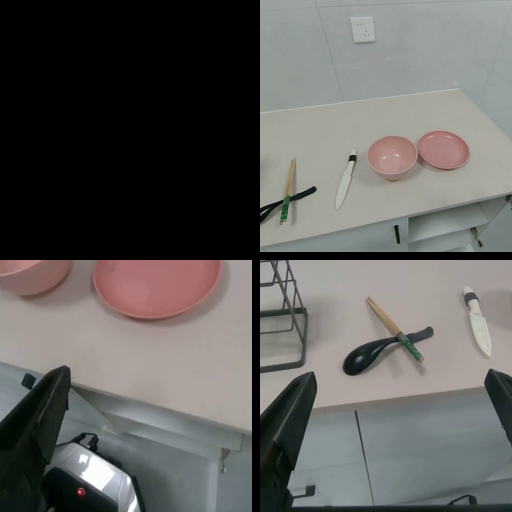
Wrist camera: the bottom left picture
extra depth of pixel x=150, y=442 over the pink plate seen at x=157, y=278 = 667 mm
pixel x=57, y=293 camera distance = 400 mm
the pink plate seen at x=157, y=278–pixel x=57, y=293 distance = 160 mm
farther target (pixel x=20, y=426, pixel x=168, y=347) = Pixel x=168, y=347
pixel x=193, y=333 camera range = 338 mm
